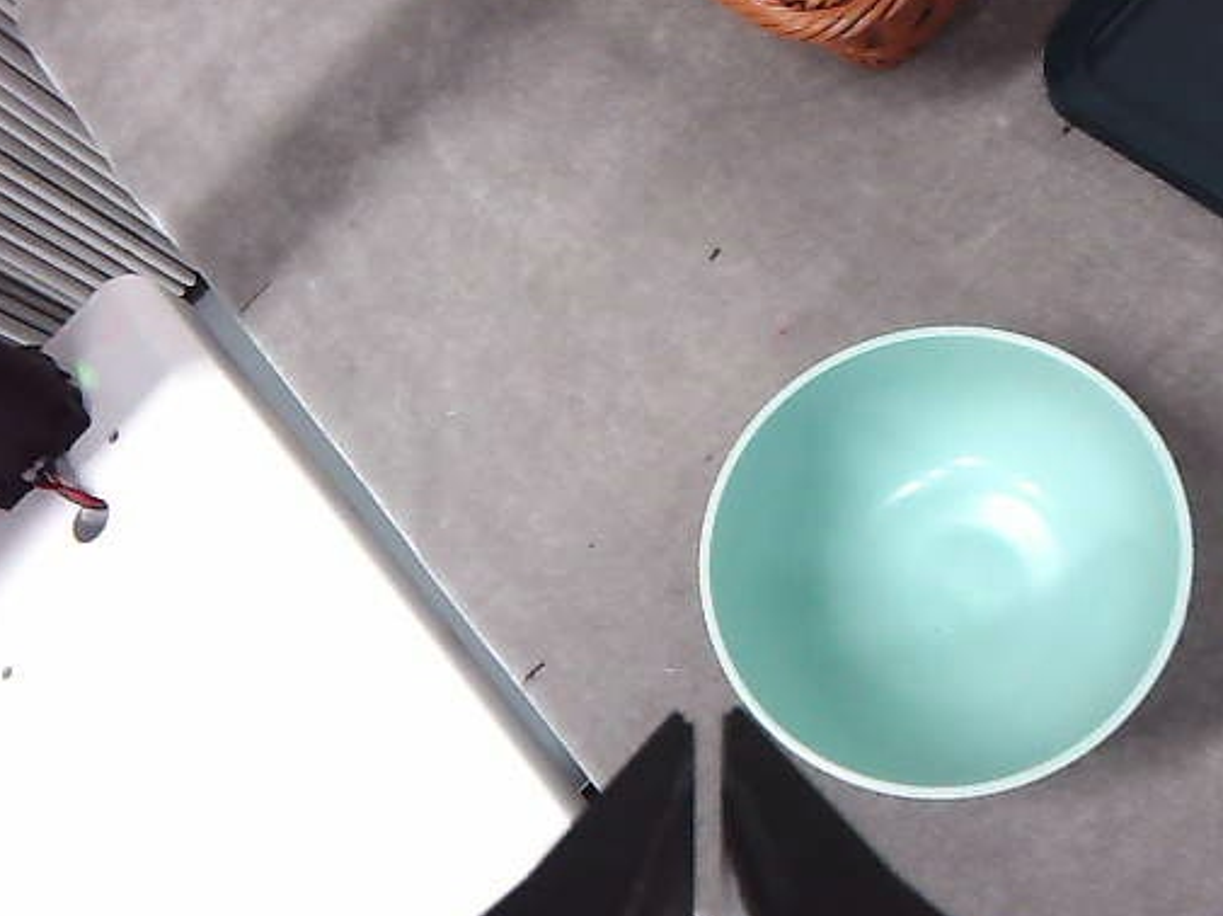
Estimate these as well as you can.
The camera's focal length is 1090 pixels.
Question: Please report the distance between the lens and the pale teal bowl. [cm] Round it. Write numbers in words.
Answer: Thirty-two centimetres

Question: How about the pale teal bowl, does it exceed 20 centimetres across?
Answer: No

